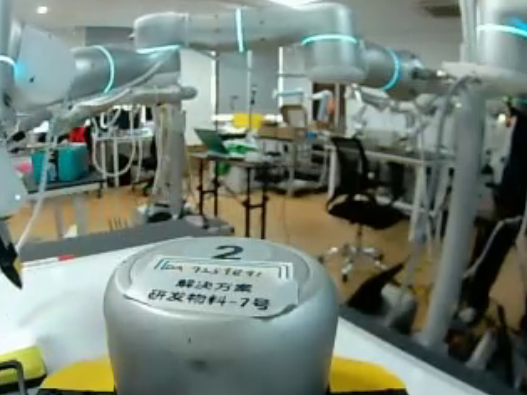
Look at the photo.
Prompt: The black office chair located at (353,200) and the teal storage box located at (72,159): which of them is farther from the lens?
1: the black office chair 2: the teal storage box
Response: 1

